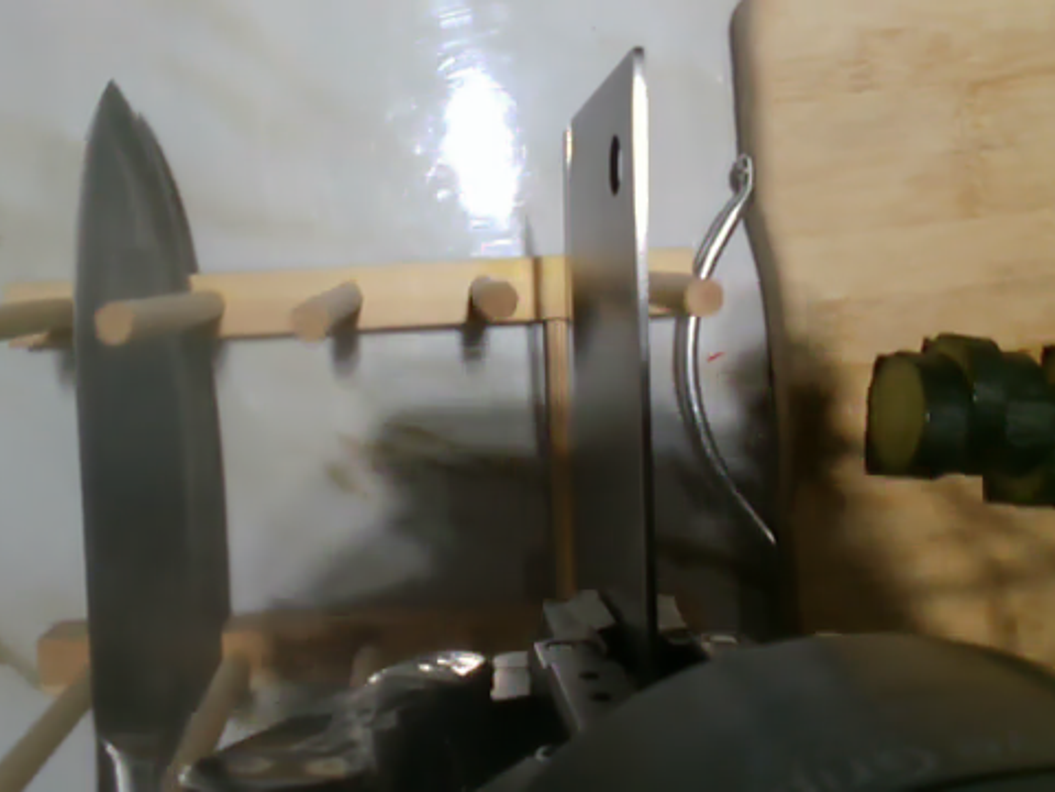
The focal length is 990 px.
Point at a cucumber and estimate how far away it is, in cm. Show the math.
Location: (919, 392)
Endpoints: (916, 475), (921, 355)
Apparent size = √((921 - 916)² + (475 - 355)²) = 120 px
True size ≈ 3.4 cm
Distance from the camera = focal length · true size / apparent size = 990 · 3.4 / 120 = 28.1 cm
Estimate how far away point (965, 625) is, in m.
0.316
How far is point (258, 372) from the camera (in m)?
0.325
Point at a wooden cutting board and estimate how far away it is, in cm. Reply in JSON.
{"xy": [935, 130], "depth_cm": 29.9}
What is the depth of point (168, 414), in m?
0.291
